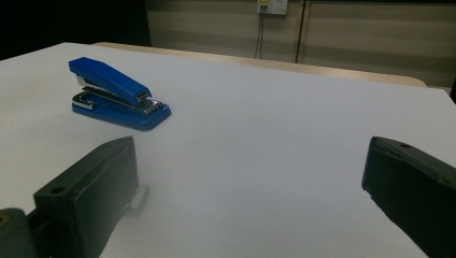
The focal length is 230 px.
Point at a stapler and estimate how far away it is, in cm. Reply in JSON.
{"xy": [114, 100], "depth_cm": 28.2}
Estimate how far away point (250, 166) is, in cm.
21.5
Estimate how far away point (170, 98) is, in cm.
32.9
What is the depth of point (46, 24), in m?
0.855
